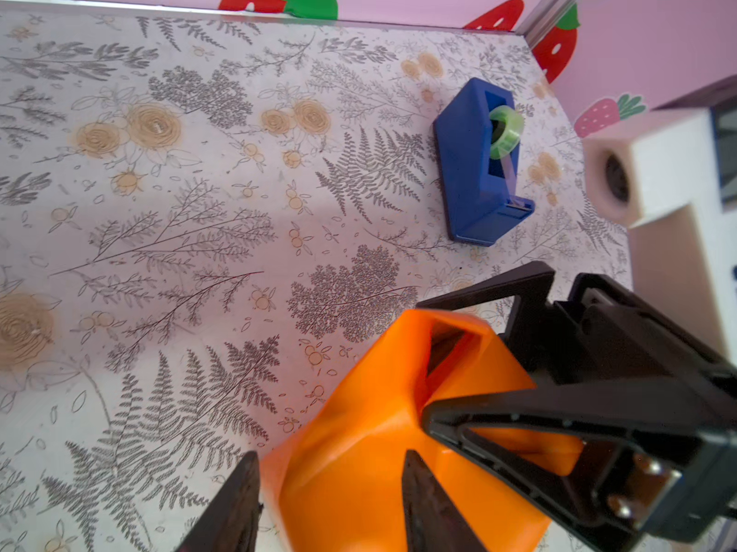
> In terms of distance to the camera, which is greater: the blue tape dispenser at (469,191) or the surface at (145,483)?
the blue tape dispenser at (469,191)
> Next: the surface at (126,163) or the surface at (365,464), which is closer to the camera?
the surface at (365,464)
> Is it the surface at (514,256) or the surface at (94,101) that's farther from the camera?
the surface at (514,256)
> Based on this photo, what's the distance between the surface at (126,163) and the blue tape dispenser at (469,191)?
31.3 centimetres
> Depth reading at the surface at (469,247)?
37.0 centimetres
